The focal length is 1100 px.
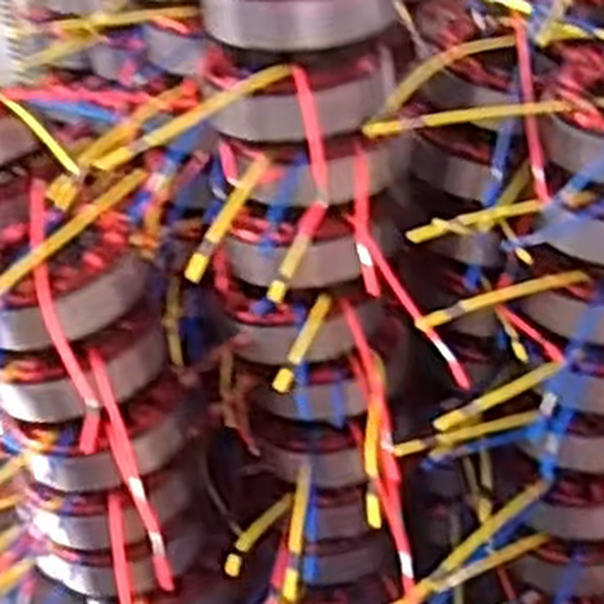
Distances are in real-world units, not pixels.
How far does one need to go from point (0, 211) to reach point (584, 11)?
1.182ft

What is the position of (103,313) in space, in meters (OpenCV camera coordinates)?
(-0.092, 0.006, 0.515)

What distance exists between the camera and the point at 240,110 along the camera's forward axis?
51.2 cm

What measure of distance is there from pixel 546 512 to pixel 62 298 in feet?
0.906

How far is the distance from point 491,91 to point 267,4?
13.2 centimetres

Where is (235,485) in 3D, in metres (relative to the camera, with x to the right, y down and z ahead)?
(-0.041, 0.114, 0.684)

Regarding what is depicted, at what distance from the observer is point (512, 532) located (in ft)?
1.880

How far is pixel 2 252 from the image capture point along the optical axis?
550 millimetres

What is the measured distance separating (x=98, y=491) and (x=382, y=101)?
0.234 metres

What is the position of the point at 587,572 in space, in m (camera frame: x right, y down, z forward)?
(0.154, 0.145, 0.585)

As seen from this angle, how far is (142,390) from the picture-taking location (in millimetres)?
536

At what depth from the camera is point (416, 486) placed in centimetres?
68.9

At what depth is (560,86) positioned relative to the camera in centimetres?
51.4

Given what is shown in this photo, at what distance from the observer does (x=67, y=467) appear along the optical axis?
538 millimetres

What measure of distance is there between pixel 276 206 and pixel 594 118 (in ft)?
0.497

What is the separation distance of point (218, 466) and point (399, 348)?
0.545ft

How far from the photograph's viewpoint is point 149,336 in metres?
0.538

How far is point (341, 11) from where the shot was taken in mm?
487
